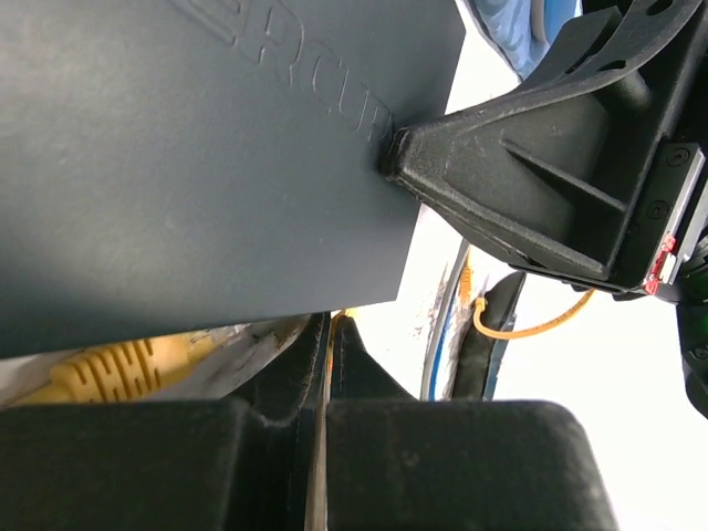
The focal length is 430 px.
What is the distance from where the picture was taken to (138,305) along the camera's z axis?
60 millimetres

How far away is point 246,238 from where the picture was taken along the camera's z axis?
0.250 ft

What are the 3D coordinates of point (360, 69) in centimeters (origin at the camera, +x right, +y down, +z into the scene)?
(0.1, -4.4, 9.5)

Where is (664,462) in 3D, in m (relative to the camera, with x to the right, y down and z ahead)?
(0.450, 0.281, 0.627)

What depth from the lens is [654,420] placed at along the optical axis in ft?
2.028

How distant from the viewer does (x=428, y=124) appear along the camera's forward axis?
112 millimetres

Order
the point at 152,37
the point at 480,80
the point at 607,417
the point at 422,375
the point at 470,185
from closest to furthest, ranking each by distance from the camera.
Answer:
the point at 152,37, the point at 470,185, the point at 480,80, the point at 422,375, the point at 607,417

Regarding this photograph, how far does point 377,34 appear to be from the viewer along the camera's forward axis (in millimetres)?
97

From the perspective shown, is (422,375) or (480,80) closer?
(480,80)

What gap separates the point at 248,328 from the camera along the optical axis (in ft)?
0.413

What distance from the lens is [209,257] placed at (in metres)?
0.069

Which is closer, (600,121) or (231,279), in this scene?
(231,279)

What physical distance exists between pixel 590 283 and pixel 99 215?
0.499 ft

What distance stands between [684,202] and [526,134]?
0.058m

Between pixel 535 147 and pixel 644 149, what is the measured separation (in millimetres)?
39

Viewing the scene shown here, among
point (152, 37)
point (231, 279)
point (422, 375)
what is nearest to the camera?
point (152, 37)

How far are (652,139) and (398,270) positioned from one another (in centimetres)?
9.2

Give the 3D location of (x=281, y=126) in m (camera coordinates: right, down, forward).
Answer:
(-0.013, -0.025, 0.076)

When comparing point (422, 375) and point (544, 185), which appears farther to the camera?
point (422, 375)

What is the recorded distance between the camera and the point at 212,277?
0.234 feet

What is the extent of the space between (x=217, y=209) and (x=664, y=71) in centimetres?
15.4

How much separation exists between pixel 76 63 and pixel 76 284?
0.024 meters

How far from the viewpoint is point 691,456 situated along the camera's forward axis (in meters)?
0.606
